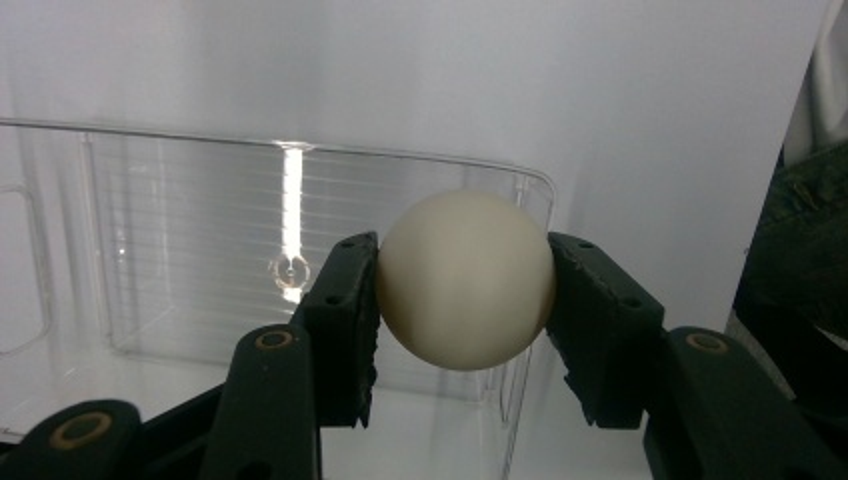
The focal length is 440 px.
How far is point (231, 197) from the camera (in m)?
0.259
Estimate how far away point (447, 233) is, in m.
0.081
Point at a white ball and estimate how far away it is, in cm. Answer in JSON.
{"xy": [467, 277], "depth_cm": 7.8}
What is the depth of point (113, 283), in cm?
28.5
